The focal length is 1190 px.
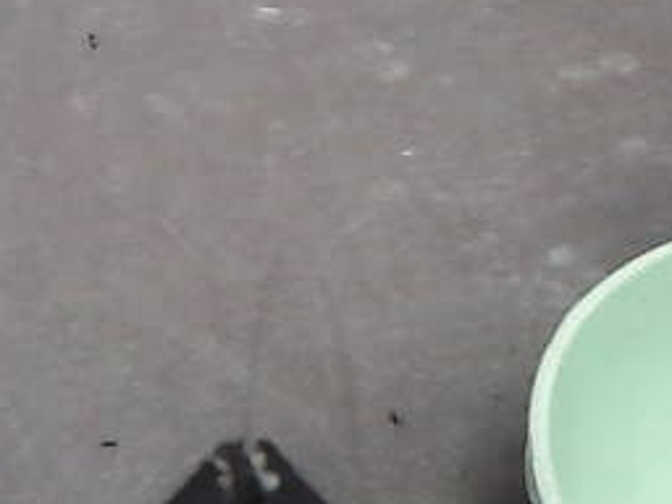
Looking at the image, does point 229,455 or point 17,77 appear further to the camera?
point 17,77

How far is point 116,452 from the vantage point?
0.30 metres

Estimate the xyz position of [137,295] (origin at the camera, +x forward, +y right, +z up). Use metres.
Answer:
(0.360, -0.060, -0.013)

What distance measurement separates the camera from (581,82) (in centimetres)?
46.5

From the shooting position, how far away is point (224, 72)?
48.2cm

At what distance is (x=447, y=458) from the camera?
301 millimetres

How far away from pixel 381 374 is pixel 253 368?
0.04 metres

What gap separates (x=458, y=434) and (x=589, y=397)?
0.09 m

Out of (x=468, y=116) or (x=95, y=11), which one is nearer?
(x=468, y=116)

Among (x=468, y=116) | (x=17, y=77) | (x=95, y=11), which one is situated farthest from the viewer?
(x=95, y=11)

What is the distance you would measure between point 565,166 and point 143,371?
169mm

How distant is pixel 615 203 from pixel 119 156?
173 mm

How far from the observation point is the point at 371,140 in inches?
17.02

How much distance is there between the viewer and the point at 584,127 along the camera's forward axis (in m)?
0.44

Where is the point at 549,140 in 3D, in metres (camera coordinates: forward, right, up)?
(0.429, 0.075, 0.040)

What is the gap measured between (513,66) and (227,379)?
0.21 m

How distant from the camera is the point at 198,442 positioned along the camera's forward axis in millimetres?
307

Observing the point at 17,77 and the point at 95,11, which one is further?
the point at 95,11

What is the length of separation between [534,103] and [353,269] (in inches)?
4.89

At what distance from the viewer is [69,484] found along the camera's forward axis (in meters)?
0.30

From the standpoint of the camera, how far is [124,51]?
1.645ft

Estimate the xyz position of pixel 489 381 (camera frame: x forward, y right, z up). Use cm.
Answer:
(32.5, 4.1, -3.5)

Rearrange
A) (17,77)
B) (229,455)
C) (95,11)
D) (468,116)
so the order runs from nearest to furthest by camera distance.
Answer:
(229,455) < (468,116) < (17,77) < (95,11)
